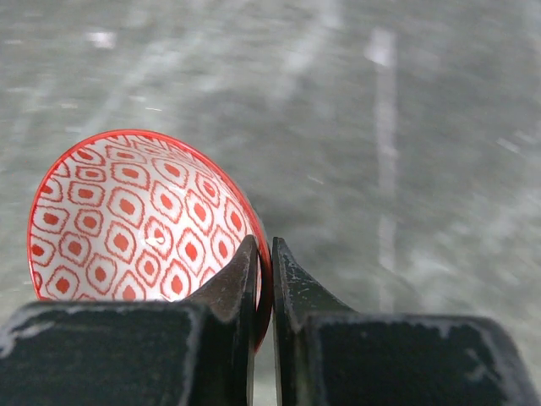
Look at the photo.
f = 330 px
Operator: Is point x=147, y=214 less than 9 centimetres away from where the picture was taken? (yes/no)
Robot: No.
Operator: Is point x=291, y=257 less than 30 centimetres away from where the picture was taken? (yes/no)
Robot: Yes.
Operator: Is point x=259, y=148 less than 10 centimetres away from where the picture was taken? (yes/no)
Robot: No.
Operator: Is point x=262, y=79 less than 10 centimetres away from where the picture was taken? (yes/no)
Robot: No.
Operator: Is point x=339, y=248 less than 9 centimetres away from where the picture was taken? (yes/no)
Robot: No.
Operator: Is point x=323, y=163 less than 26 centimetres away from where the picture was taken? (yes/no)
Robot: Yes.
